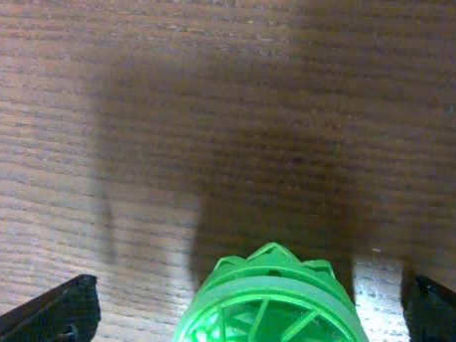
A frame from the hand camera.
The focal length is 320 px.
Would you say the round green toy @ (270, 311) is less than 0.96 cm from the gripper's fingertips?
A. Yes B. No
B. No
